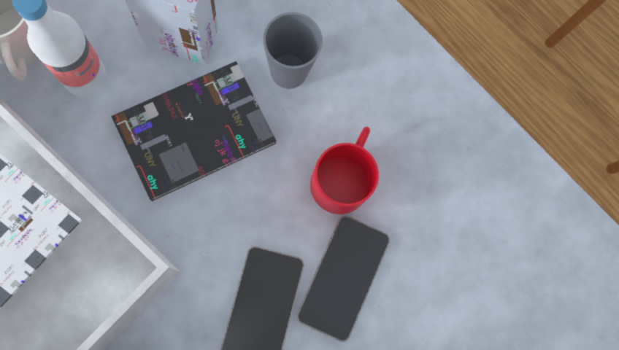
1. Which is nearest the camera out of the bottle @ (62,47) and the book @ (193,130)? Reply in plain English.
Going with the bottle.
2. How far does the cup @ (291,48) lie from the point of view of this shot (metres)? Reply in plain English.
Around 0.925 m.
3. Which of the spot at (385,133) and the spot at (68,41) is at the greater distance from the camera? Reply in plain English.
The spot at (385,133) sits farther back.
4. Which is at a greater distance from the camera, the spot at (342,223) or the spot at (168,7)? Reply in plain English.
The farther one is the spot at (342,223).
